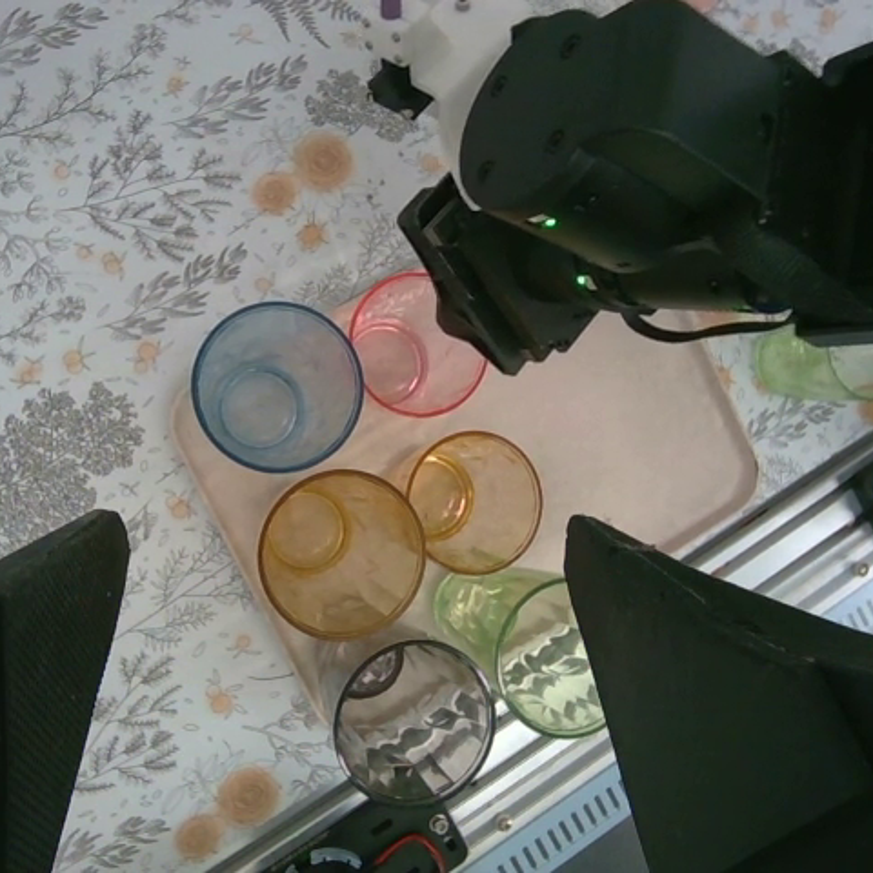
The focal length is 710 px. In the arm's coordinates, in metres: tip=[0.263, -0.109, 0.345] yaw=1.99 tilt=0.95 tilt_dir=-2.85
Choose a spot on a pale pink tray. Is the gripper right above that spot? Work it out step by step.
Pale pink tray: pixel (624, 422)
Where the gripper would land: (273, 503)
Offset right in the image ≈ 0.271 m
Offset up in the image ≈ 0.055 m
Image right, in the arm's axes = (cos(yaw), sin(yaw)) = (cos(1.99), sin(1.99)) = (-0.407, 0.913)
Image up, in the arm's axes = (-sin(yaw), cos(yaw)) = (-0.913, -0.407)
Move = offset right × image right + offset up × image up = 0.271 × (-0.407, 0.913) + 0.055 × (-0.913, -0.407) = (-0.161, 0.225) m
Target = tip + move = (0.263, -0.109) + (-0.161, 0.225) = (0.102, 0.116) m
Length of the move = √((-0.161)² + 0.225²) = 0.277 m
Lined up (within 0.02 m)? 0.277 ≥ 0.02, so no
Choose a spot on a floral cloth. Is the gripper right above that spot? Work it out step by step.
Floral cloth: pixel (26, 199)
Where the gripper would land: (273, 503)
Offset right in the image ≈ -0.153 m
Offset up in the image ≈ 0.194 m
Image right, in the arm's axes = (cos(yaw), sin(yaw)) = (cos(1.99), sin(1.99)) = (-0.407, 0.913)
Image up, in the arm's axes = (-sin(yaw), cos(yaw)) = (-0.913, -0.407)
Move = offset right × image right + offset up × image up = -0.153 × (-0.407, 0.913) + 0.194 × (-0.913, -0.407) = (-0.115, -0.219) m
Target = tip + move = (0.263, -0.109) + (-0.115, -0.219) = (0.148, -0.328) m
Length of the move = √((-0.115)² + (-0.219)²) = 0.247 m
Lined up (within 0.02 m)? 0.247 ≥ 0.02, so no
